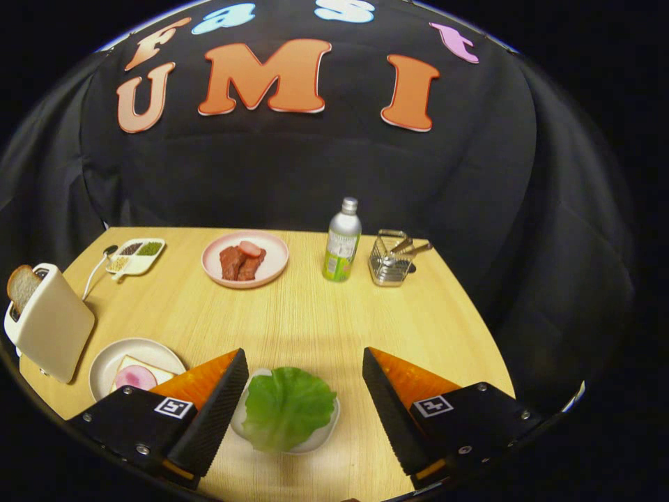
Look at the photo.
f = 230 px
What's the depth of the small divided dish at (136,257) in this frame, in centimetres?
42.1

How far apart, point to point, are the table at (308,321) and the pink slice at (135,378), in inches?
12.4

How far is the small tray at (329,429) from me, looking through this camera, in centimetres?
20.3

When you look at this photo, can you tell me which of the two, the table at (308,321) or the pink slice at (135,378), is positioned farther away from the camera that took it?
table

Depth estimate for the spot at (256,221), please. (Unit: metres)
0.704

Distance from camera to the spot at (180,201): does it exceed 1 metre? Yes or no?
No.

